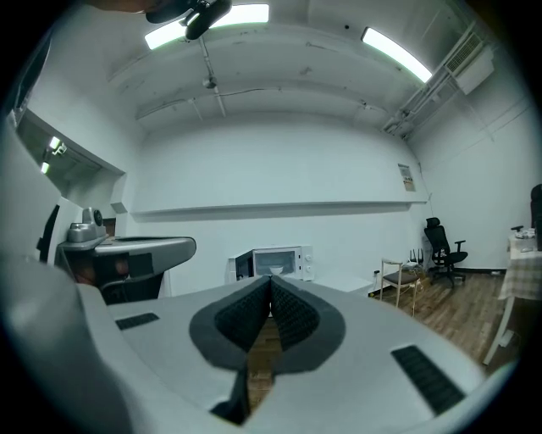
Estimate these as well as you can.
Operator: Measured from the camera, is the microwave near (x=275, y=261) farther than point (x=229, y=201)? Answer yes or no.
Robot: No
